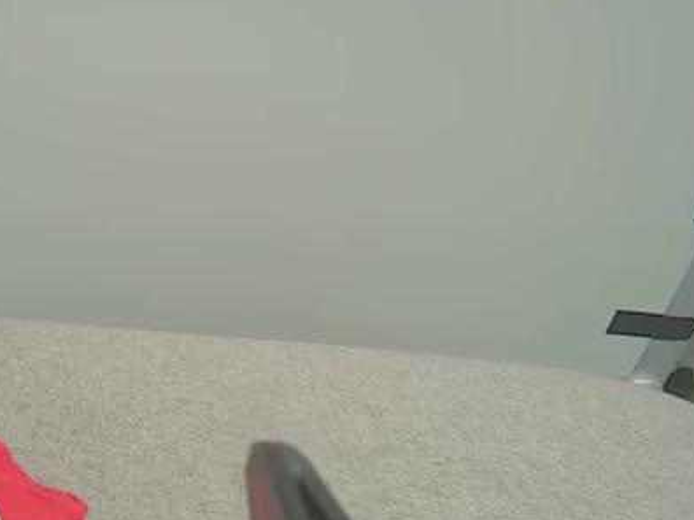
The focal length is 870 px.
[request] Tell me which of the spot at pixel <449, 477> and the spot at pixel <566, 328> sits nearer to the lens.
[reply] The spot at pixel <449, 477>
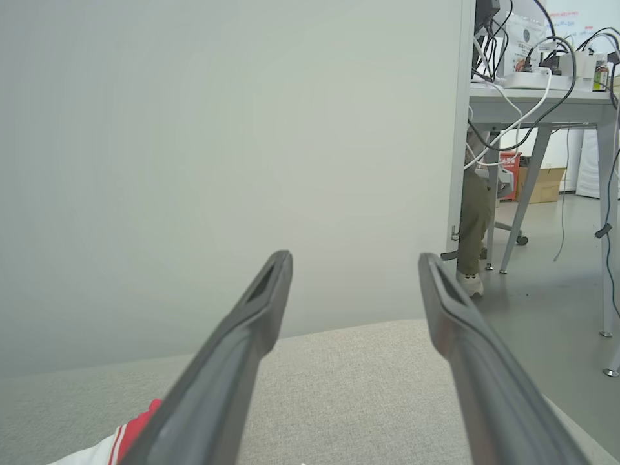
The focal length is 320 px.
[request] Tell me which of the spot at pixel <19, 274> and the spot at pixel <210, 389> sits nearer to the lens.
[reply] The spot at pixel <210, 389>
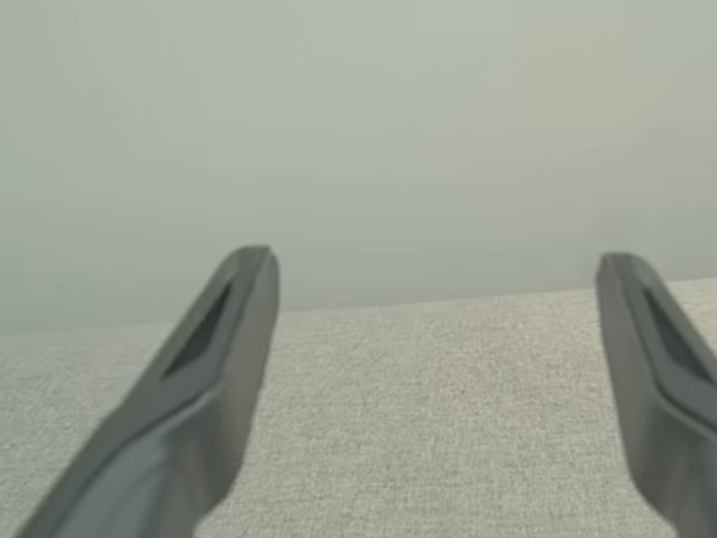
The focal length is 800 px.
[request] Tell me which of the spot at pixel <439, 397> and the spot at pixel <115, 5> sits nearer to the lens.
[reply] The spot at pixel <439, 397>
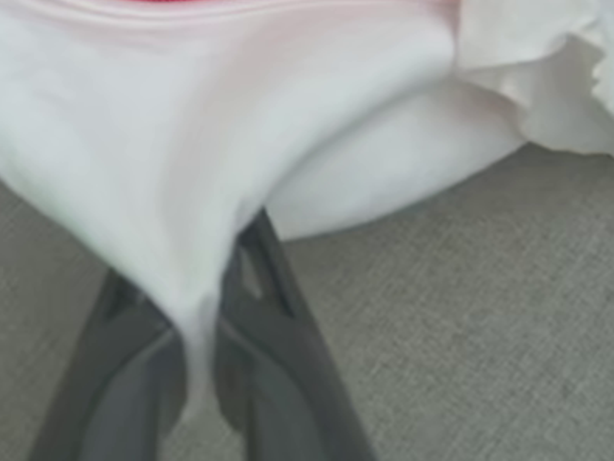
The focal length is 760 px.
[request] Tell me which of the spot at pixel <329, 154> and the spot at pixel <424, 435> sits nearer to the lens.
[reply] The spot at pixel <329, 154>
